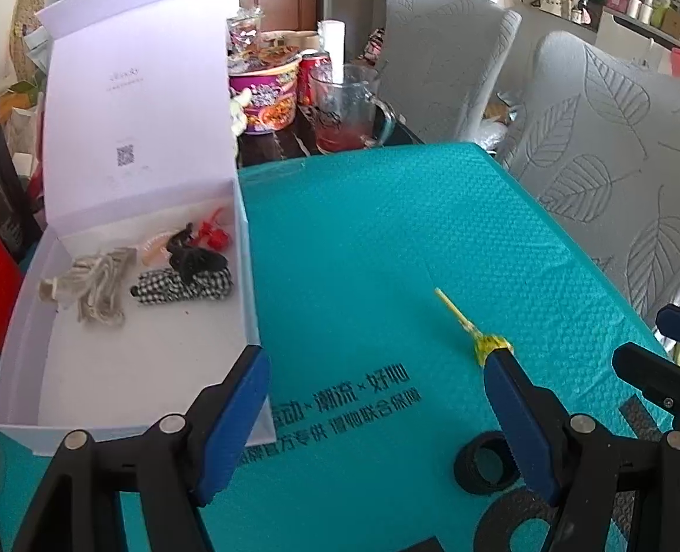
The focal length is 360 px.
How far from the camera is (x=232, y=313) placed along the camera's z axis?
28.2cm

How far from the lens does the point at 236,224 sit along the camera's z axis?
27.5 cm

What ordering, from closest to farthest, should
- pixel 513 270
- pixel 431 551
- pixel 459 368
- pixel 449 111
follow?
pixel 431 551
pixel 459 368
pixel 513 270
pixel 449 111

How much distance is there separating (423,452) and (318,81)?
373mm

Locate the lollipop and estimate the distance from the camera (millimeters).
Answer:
(458,313), 256 millimeters

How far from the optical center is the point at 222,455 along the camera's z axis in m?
0.073

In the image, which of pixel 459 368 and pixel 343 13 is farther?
pixel 343 13

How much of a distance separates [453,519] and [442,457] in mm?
44

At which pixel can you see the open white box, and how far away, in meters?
(243, 269), 0.252 meters

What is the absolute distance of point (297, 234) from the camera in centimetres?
33.9

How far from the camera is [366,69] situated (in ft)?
1.292

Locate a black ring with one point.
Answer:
(485, 463)

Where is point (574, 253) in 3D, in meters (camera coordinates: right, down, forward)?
(0.231, -0.019, 0.303)

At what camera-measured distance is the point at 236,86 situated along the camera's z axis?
1.389 ft

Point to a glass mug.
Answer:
(349, 110)

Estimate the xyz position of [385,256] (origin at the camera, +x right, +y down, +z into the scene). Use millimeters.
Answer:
(40, -18, 319)

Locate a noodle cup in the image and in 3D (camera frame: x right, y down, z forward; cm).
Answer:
(267,101), at (-10.6, -24.0, 45.5)

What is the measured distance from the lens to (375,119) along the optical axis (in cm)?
40.3

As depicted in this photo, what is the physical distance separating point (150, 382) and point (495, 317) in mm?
279

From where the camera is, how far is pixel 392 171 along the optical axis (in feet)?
1.276

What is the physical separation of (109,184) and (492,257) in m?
0.372

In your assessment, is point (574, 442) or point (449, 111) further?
point (449, 111)
